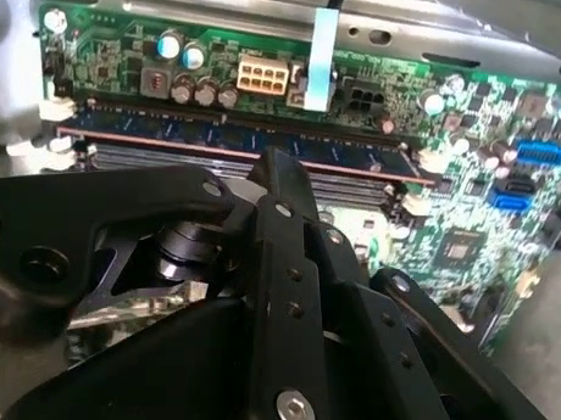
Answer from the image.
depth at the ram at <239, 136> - 17.7 centimeters.
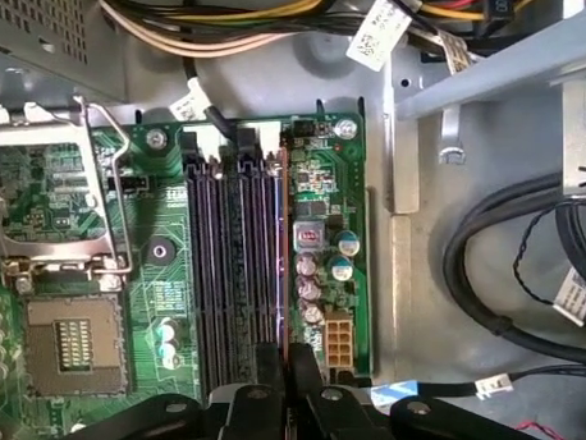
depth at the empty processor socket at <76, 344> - 19.6 centimeters.
